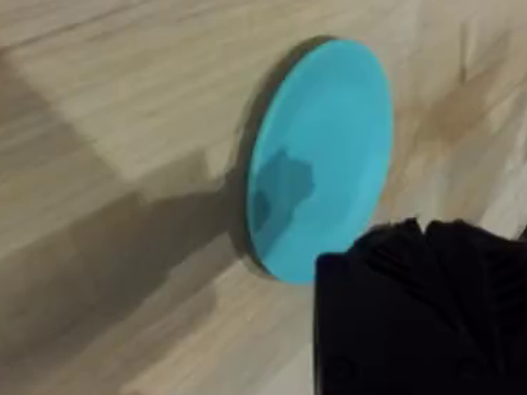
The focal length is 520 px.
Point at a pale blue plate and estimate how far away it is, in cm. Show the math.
Location: (322, 148)
Endpoints: (284, 279), (357, 42)
Apparent span = √((357 − 284)² + (279 − 42)²) = 248 px
Physical span ≈ 11.2 cm
Distance from the camera = focal length × physical span ÷ apparent span = 520 × 11.2 ÷ 248 = 23.5 cm
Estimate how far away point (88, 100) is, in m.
0.146
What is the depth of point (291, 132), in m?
0.220
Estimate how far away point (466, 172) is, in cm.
44.2
